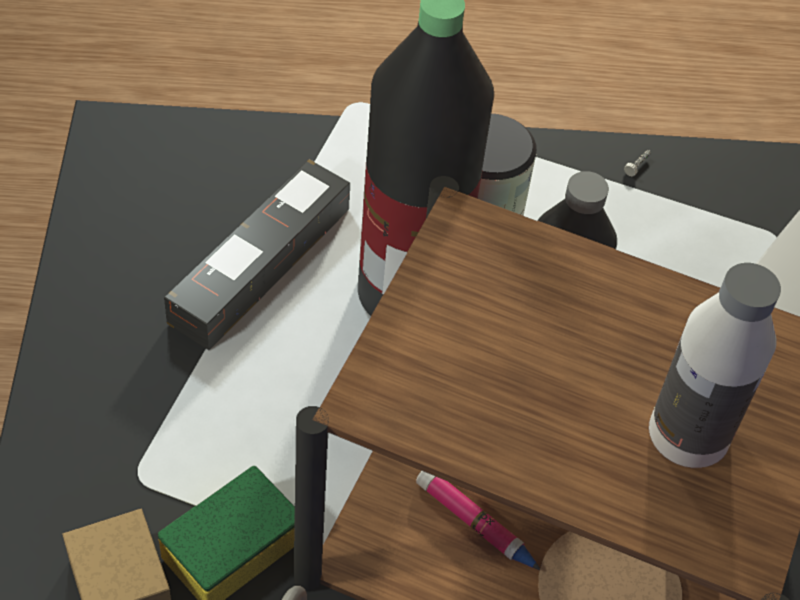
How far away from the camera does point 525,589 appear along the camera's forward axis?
1019 mm

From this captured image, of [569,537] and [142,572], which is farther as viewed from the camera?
[569,537]

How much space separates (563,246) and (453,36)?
0.521 feet

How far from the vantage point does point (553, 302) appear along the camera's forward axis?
920 mm

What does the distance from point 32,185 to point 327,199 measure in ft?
4.06

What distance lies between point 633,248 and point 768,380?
1.160ft

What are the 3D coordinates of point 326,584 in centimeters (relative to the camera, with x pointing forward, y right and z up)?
(101.6, -5.3, -20.4)

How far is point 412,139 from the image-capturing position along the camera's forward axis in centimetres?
98.5

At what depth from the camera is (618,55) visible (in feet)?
8.48

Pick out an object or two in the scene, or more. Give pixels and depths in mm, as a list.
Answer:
- box [257,254]: 1153 mm
- bottle [717,368]: 771 mm

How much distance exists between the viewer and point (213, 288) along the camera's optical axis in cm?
112.9

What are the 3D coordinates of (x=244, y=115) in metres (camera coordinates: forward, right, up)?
(1.300, -0.143, 0.170)

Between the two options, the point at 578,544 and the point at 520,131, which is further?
the point at 520,131

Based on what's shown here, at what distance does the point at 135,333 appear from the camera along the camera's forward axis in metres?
1.14

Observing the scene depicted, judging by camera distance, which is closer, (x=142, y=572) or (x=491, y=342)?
(x=491, y=342)

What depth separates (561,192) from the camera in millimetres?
1266

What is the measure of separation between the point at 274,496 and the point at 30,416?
213 mm

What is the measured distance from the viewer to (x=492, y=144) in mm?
1144
